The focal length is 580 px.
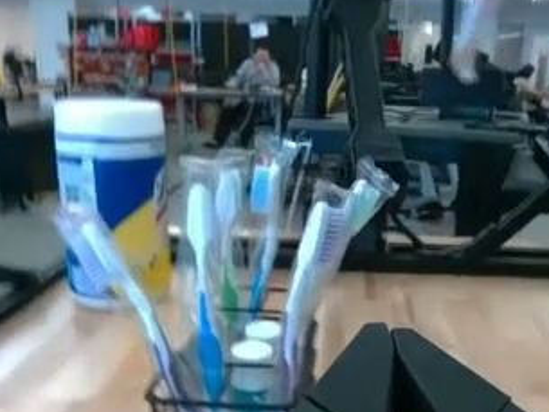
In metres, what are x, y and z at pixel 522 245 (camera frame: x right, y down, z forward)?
(0.389, 0.061, 0.875)

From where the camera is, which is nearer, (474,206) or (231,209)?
(231,209)

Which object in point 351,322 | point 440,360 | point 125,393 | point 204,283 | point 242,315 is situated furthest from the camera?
point 351,322

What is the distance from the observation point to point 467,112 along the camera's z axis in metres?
1.372

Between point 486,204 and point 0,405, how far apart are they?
0.986 metres

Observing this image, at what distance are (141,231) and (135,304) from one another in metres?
0.376

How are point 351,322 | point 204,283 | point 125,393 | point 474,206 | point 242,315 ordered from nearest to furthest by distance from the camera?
point 204,283 → point 242,315 → point 125,393 → point 351,322 → point 474,206

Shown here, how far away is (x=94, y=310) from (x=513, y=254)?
1.918 ft

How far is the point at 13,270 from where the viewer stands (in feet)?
2.418

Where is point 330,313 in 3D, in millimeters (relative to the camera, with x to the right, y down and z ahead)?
(67, 129, 687)

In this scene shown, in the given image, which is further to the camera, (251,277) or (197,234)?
(251,277)

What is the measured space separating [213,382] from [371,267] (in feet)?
1.784

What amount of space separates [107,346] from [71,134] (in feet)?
0.753

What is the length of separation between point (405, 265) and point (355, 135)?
213mm

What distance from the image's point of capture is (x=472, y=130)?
120.0cm

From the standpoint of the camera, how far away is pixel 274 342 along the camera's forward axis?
367 mm

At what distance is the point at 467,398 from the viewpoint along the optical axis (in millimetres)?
71

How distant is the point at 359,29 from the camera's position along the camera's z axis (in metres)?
0.750

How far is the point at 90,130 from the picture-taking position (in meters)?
0.647

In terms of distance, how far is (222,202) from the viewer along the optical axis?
340 mm

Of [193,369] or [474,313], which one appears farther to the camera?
[474,313]

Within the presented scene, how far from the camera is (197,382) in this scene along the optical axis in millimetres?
322

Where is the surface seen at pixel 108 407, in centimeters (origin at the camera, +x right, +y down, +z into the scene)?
(-13.9, 17.1, 49.8)
